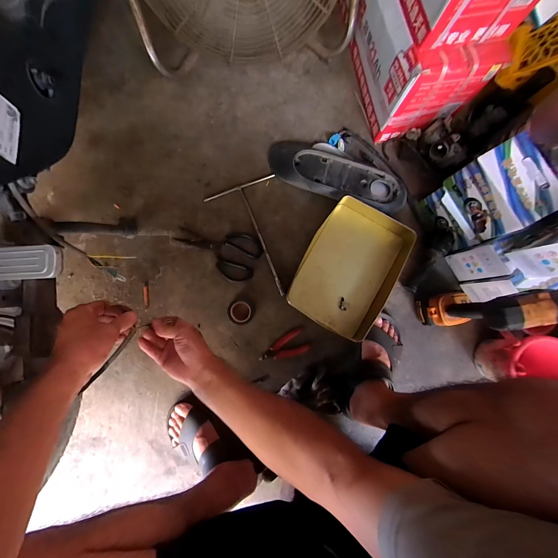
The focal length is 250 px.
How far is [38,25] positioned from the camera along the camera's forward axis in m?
0.398

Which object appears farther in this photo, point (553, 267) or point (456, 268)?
point (456, 268)

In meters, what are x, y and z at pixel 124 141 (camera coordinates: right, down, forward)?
(-0.409, -0.362, 0.665)

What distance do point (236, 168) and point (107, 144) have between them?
13.55 inches

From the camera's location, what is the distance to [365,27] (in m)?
0.632

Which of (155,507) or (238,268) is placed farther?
(238,268)

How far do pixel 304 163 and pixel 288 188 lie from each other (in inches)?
2.94

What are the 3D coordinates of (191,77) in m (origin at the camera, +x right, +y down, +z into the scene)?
(-0.241, -0.555, 0.694)

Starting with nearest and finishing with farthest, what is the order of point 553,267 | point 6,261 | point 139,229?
point 6,261, point 553,267, point 139,229

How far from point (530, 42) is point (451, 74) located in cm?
21.5

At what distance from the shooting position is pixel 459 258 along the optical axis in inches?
25.69

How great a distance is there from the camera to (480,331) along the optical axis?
0.648 m

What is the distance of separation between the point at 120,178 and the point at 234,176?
0.296 m

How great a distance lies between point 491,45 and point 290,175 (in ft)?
1.562

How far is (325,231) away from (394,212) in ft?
0.652

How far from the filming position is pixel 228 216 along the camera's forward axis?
2.154 feet

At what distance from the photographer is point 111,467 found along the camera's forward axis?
23.30 inches

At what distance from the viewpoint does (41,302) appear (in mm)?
362

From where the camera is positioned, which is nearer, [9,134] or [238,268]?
[9,134]

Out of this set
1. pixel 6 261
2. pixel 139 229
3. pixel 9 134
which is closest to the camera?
pixel 6 261

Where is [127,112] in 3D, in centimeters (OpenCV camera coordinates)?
(-40.8, -44.7, 67.6)

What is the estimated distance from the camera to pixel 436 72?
50.7cm

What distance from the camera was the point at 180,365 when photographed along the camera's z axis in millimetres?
400
